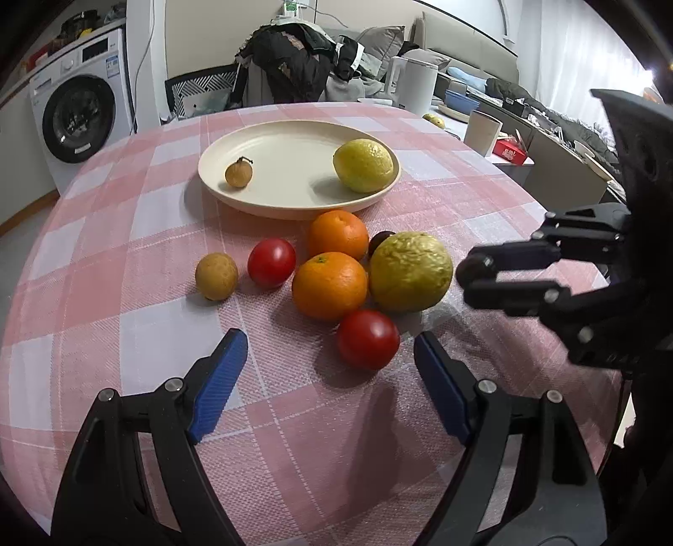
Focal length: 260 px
**Question:** Depth-wise, the spot at pixel column 252, row 451 or the spot at pixel column 112, row 248: which comes first?
**Answer:** spot at pixel column 252, row 451

**Question:** Does the camera see the spot at pixel column 446, row 87 from a shorter distance than the spot at pixel column 496, row 77? True or false?
**Answer:** true

**Question:** What's the z-distance of the spot at pixel column 224, row 380 from the camera, in cm? No need to be exact.
**Answer:** 9

**Question:** Is the spot at pixel column 401, row 447 less than 6 centimetres from the camera? True or false?
**Answer:** false

**Question:** What's the distance to the spot at pixel column 268, row 439 from the camera position, in cm? No need to be exact.
**Answer:** 12

